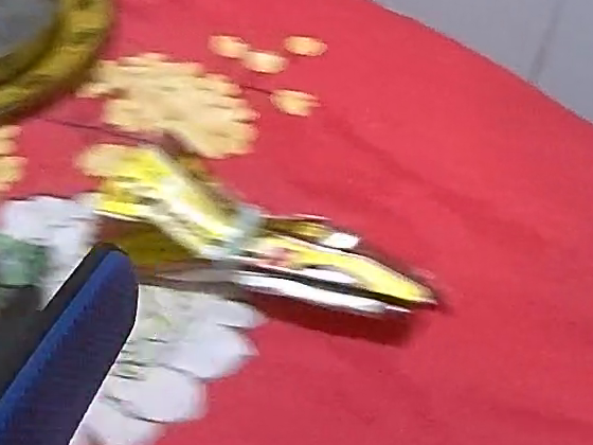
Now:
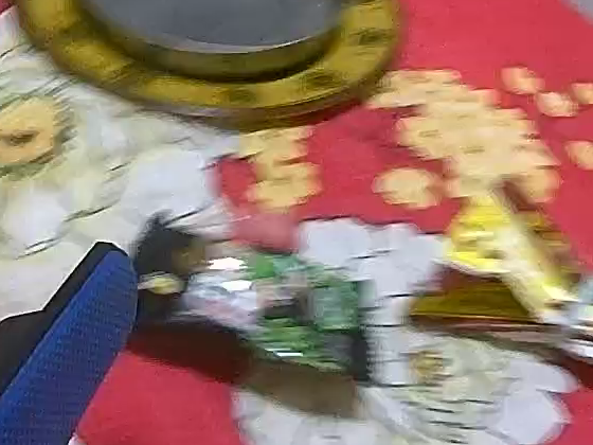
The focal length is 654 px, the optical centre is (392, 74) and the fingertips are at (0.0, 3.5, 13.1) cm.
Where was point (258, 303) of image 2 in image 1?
out of view
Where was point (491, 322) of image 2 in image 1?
[160, 265]
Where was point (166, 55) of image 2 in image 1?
out of view
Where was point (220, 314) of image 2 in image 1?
out of view
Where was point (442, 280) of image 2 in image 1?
[102, 231]
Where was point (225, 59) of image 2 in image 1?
out of view
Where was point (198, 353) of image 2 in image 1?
out of view
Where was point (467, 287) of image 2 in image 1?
[127, 235]
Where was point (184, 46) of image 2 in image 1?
out of view
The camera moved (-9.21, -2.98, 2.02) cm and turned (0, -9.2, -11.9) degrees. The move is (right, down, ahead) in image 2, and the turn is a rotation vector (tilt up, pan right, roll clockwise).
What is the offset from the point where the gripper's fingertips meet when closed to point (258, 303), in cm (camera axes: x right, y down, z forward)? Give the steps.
Match in image 1: out of view, so can't triangulate
Estimated depth ~ 18.4 cm
Right of the camera ~ -4.0 cm
Down from the camera ~ 6.9 cm
Offset = (right, down, depth) - fingertips = (-4.0, 6.9, 18.4) - (0.0, 3.5, 13.1) = (-4.0, 3.4, 5.3) cm
Between the fingers? no
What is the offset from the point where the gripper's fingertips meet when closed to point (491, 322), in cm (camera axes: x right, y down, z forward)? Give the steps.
Match in image 1: (160, 265)
Lens distortion: too large to triangulate
Estimated depth ~ 20.6 cm
Right of the camera ~ 3.3 cm
Down from the camera ~ 8.3 cm
Offset = (right, down, depth) - fingertips = (3.3, 8.3, 20.6) - (0.0, 3.5, 13.1) = (3.3, 4.8, 7.5) cm
Between the fingers? no
